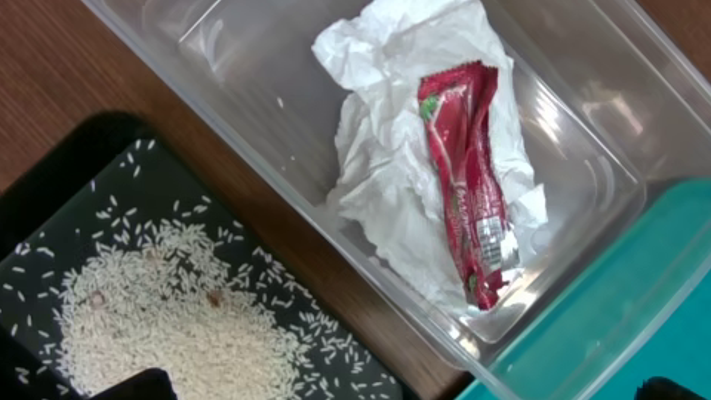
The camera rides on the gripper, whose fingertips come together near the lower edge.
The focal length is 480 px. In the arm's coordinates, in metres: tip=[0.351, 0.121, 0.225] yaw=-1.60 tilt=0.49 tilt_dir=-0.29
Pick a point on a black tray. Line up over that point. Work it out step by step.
Black tray: pixel (88, 172)
Where the gripper would land: (360, 281)
Error right in the image ≈ -0.171 m
Error up in the image ≈ 0.068 m
Image right, in the arm's axes = (cos(yaw), sin(yaw)) = (cos(-1.60), sin(-1.60)) = (-0.029, -1.000)
Image up, in the arm's axes = (-sin(yaw), cos(yaw)) = (1.000, -0.029)
Move = error right × image right + error up × image up = -0.171 × (-0.029, -1.000) + 0.068 × (1.000, -0.029) = (0.073, 0.169) m
New position = tip + move = (0.351, 0.121) + (0.073, 0.169) = (0.424, 0.290) m
Distance to move = √(0.073² + 0.169²) = 0.184 m
Lined up already (within 0.02 m)? 0.184 ≥ 0.02, so no
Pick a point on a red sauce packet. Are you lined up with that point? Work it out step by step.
Red sauce packet: pixel (456, 91)
Where the gripper would land: (360, 281)
Error right in the image ≈ 0.051 m
Error up in the image ≈ 0.115 m
Image right, in the arm's axes = (cos(yaw), sin(yaw)) = (cos(-1.60), sin(-1.60)) = (-0.029, -1.000)
Image up, in the arm's axes = (-sin(yaw), cos(yaw)) = (1.000, -0.029)
Move = error right × image right + error up × image up = 0.051 × (-0.029, -1.000) + 0.115 × (1.000, -0.029) = (0.114, -0.054) m
New position = tip + move = (0.351, 0.121) + (0.114, -0.054) = (0.465, 0.067) m
Distance to move = √(0.114² + (-0.054)²) = 0.126 m
Lined up (within 0.02 m)? 0.126 ≥ 0.02, so no
